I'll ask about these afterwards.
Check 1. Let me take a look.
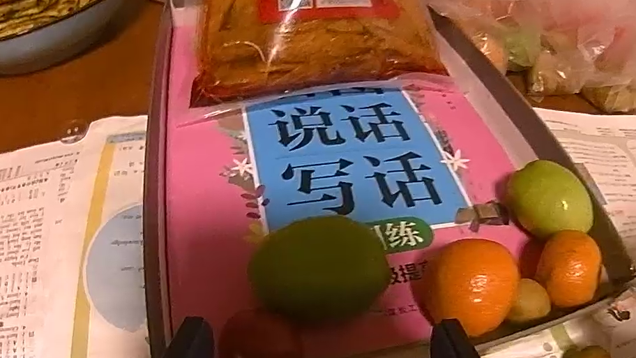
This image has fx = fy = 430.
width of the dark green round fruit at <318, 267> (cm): 5.4
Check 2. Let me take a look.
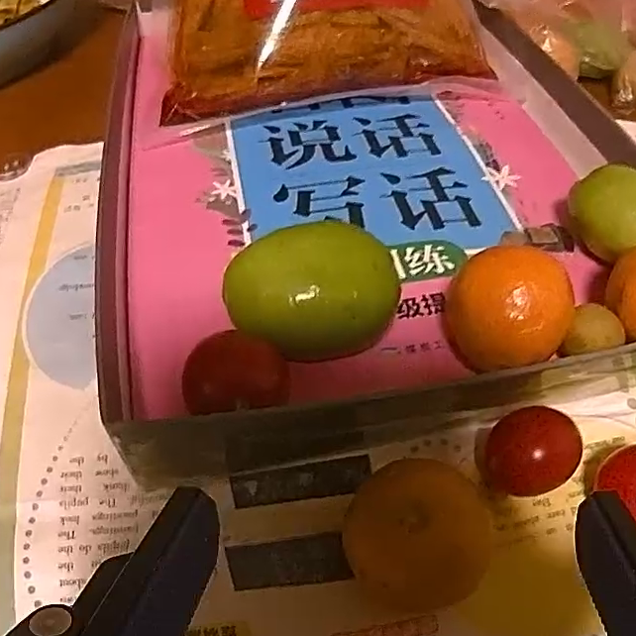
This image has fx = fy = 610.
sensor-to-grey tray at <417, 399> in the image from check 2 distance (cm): 16.9
